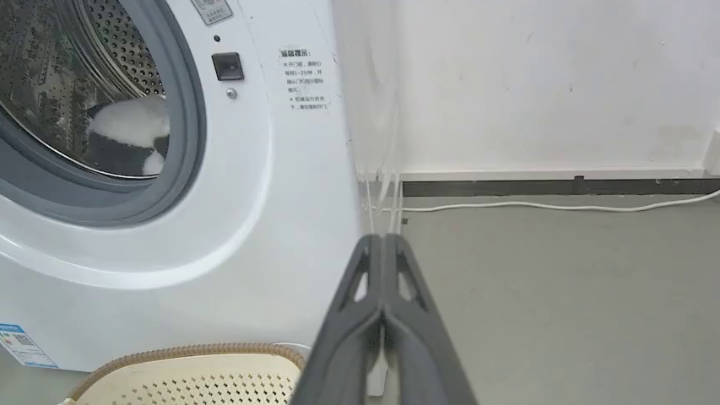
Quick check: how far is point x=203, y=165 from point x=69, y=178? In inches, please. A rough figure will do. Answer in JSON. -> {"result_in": 10}
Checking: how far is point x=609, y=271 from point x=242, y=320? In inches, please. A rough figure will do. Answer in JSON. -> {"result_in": 26}
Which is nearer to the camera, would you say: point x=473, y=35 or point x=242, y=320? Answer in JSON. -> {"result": "point x=242, y=320"}
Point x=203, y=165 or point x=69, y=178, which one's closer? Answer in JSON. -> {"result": "point x=203, y=165"}
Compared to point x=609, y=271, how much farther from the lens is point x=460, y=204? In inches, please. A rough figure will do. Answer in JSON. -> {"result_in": 8}
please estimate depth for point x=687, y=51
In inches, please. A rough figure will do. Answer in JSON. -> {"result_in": 29}
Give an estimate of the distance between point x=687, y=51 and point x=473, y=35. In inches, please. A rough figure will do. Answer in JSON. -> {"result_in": 16}
